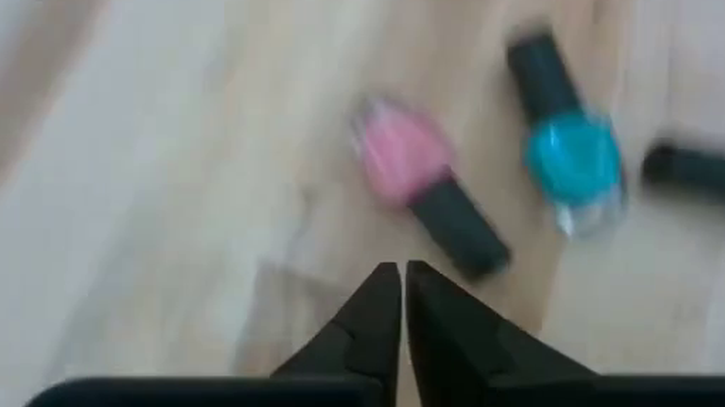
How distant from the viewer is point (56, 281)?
5.66 inches

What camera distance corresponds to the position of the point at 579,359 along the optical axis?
0.133 m

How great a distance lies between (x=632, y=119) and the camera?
0.148 m

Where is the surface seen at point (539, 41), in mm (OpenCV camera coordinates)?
(55, -50, 140)

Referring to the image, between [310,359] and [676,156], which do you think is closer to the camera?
[310,359]

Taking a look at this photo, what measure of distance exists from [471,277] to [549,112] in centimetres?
5.4

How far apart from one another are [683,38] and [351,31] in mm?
114

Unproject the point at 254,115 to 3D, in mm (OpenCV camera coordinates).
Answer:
(-36, -30, 154)

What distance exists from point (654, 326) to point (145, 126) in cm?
17.2

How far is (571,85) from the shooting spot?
0.448 ft

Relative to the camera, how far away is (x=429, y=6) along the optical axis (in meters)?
0.161

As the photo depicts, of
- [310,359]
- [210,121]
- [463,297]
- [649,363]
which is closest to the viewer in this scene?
[310,359]

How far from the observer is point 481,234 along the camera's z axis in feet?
0.428

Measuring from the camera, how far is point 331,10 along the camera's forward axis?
0.162m

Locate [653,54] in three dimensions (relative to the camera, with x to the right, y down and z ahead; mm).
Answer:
(99, -51, 153)

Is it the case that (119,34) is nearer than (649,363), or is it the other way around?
(649,363)

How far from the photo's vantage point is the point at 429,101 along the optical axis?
15.3cm

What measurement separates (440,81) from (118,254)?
0.119 meters

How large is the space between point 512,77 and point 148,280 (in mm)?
135

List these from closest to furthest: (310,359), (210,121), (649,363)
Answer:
(310,359), (649,363), (210,121)

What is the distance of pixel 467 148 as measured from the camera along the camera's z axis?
0.148m

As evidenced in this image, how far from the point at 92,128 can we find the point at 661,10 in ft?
0.658

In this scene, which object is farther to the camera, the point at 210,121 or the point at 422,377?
the point at 210,121
